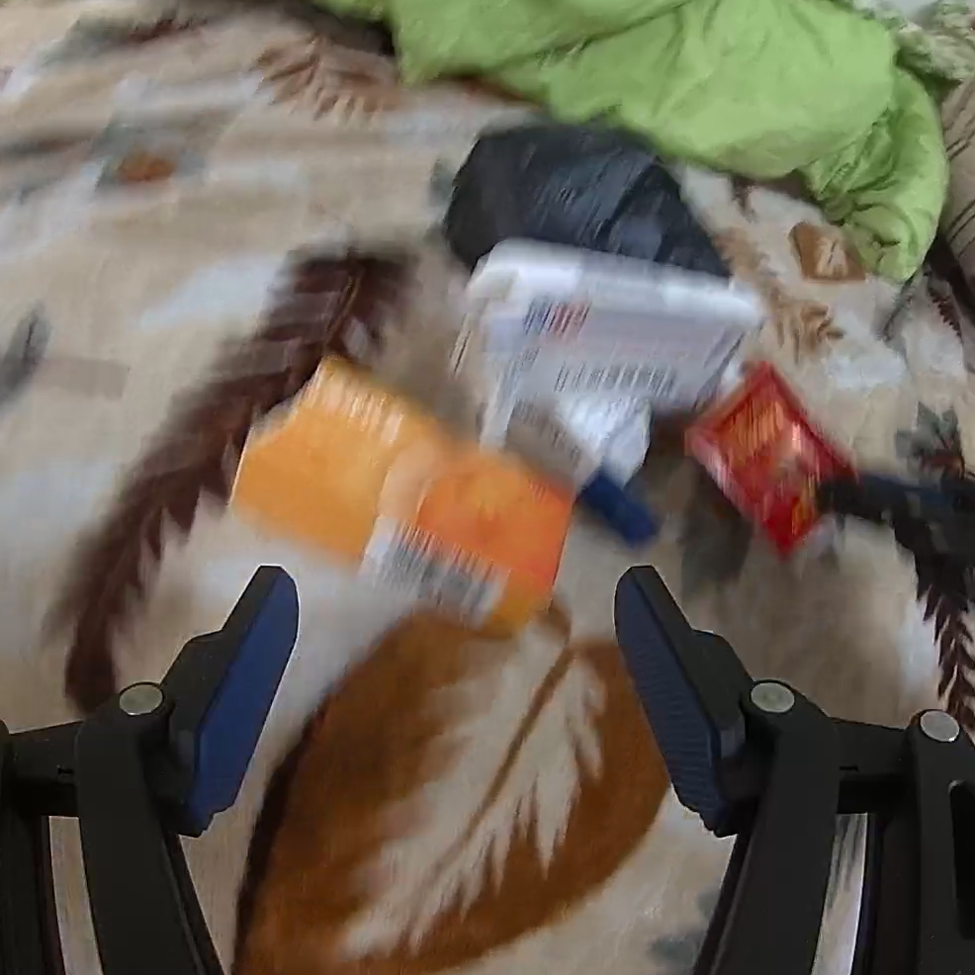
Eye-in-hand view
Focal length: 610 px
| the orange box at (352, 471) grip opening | 5.3 cm |
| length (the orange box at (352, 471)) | 10.1 cm |
